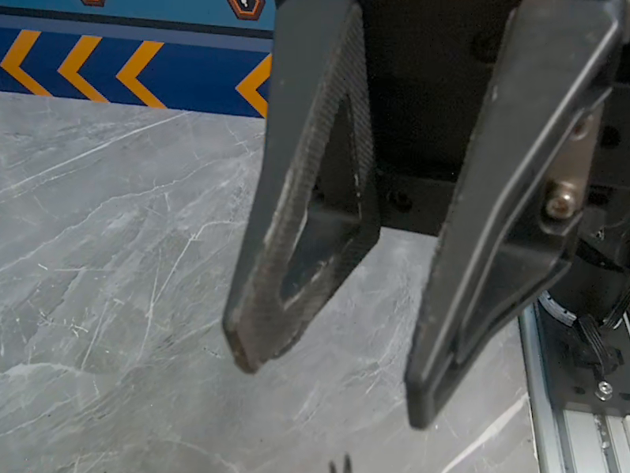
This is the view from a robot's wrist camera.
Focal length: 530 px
The distance between the lens and the surface at x=165, y=54 is 72.0 cm.
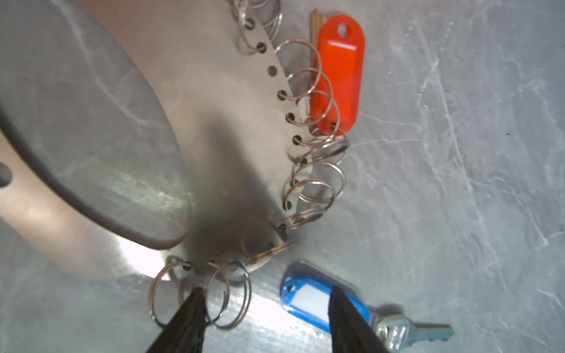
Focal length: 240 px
The distance between the lens and the surface at x=477, y=320 is 15.1 cm.
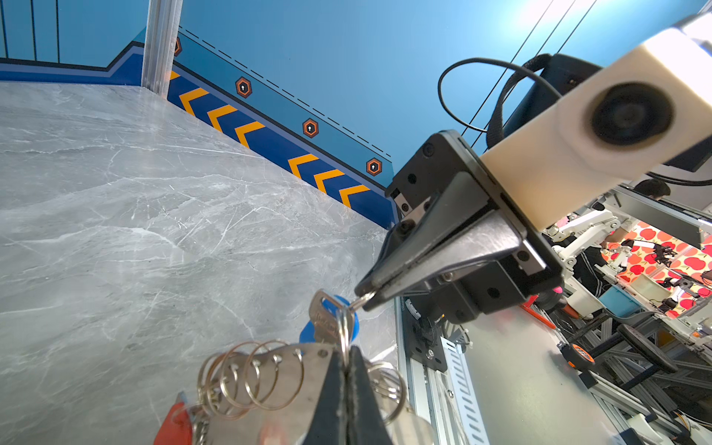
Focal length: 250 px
The distance between the lens and the surface at x=205, y=235 is 34.9 cm.
